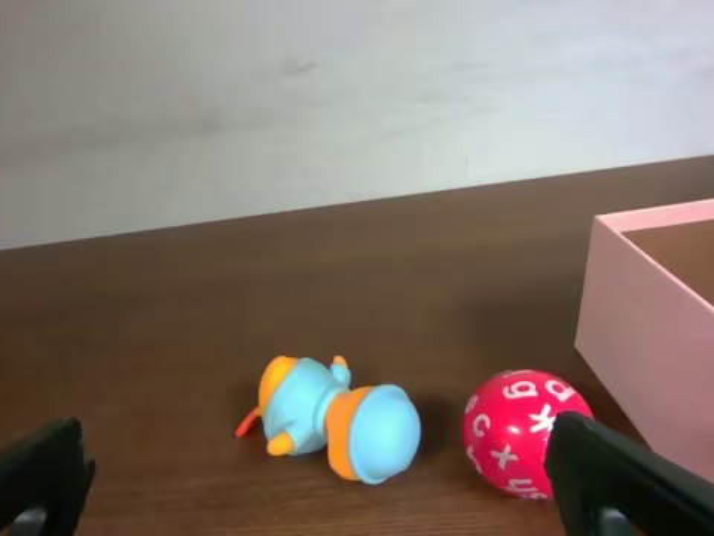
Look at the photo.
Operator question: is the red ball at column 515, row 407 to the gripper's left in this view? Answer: nope
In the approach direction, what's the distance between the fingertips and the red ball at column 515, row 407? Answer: Still 11.3cm.
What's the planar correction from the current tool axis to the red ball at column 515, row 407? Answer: Move 9.5cm to the right and 9.3cm down.
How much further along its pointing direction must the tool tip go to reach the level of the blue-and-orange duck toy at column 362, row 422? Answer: 12.1cm from the fingertips.
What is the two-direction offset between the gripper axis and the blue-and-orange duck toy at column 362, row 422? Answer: It's 2.0cm to the right and 11.1cm down.
